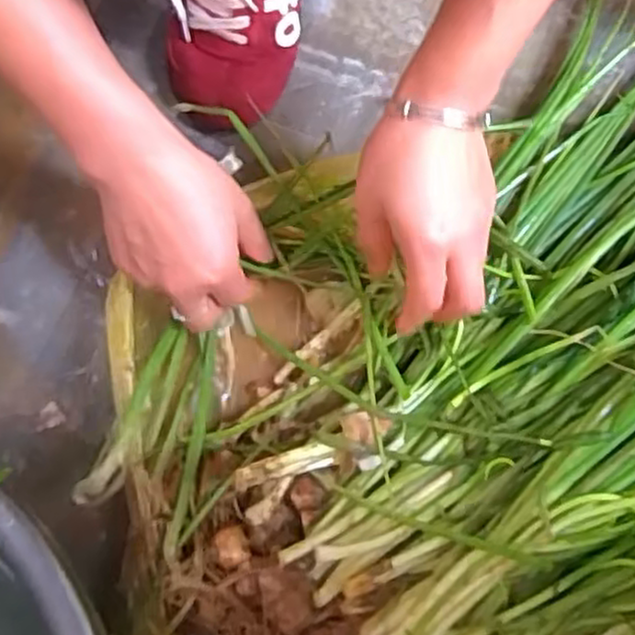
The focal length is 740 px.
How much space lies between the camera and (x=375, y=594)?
420 millimetres

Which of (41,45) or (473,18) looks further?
(41,45)

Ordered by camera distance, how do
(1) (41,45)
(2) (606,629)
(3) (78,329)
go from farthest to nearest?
(3) (78,329)
(2) (606,629)
(1) (41,45)

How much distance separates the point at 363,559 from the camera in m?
0.433

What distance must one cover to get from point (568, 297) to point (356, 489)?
17.0cm

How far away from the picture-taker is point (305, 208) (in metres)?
0.497

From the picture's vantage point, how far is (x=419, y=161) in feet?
1.214

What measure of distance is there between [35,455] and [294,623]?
8.15 inches

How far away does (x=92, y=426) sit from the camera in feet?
1.765

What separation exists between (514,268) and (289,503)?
19.5 centimetres

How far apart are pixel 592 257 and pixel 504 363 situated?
8.9cm

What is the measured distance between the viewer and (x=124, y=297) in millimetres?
478

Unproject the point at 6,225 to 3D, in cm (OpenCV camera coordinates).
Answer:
(-21.1, -7.0, 55.6)

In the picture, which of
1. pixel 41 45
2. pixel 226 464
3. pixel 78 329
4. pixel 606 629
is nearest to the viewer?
pixel 41 45

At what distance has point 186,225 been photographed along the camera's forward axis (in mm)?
420

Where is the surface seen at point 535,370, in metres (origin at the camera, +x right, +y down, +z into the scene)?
(0.130, 0.030, 0.429)

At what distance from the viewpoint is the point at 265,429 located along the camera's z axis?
48.3 centimetres

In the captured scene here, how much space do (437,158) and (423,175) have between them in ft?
0.040

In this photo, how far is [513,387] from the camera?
431 millimetres

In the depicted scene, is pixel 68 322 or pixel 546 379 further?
pixel 68 322

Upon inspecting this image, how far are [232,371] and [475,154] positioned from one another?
0.221 meters

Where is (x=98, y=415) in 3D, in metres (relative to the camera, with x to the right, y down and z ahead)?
(-0.138, 0.058, 0.540)
